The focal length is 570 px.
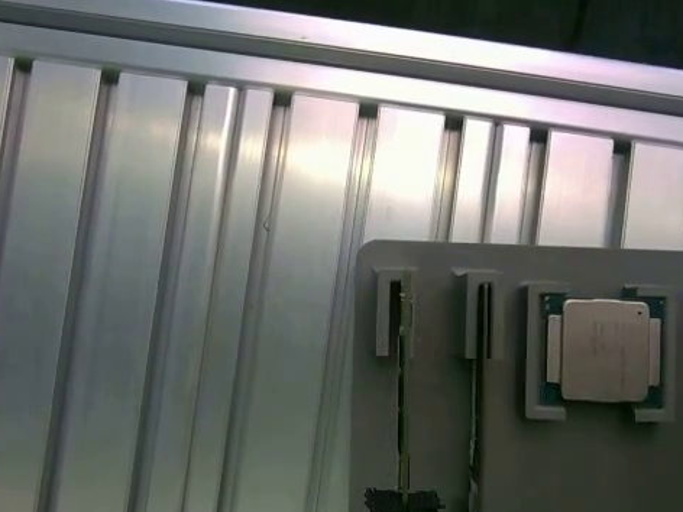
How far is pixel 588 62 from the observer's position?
266mm

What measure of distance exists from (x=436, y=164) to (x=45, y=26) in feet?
0.629

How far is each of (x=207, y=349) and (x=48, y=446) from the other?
3.25 inches

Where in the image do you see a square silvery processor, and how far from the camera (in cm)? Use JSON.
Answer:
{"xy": [608, 349], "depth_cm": 23.2}

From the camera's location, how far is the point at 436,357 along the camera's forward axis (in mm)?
247

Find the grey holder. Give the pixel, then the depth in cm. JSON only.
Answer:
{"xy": [566, 493], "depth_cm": 23.9}

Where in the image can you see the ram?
[401, 420]

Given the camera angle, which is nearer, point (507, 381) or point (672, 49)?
point (507, 381)

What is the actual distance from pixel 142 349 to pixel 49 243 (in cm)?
6.3

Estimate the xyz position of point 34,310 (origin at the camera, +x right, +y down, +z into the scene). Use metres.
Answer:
(-0.137, 0.025, 0.260)

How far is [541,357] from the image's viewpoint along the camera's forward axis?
0.780 feet

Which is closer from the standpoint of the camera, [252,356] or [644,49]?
[252,356]

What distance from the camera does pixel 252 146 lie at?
0.872 ft

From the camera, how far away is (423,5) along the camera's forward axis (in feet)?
3.704

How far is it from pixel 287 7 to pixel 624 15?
0.665 metres

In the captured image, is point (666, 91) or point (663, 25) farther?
point (663, 25)

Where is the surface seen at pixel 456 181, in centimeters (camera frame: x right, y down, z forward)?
(5.3, -3.4, 26.2)

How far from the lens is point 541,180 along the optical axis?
0.262 metres

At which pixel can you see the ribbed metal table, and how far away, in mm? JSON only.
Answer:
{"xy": [129, 304], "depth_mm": 259}

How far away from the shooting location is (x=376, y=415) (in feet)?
0.806

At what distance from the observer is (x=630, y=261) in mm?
250
